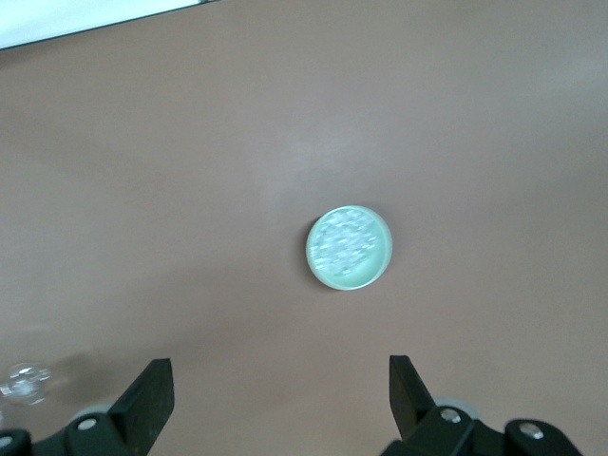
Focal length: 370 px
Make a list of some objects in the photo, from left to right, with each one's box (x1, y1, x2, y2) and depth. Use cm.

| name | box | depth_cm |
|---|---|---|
| clear plastic piece | [0, 363, 51, 405] | 58.9 |
| mint green bowl | [306, 205, 392, 291] | 62.3 |

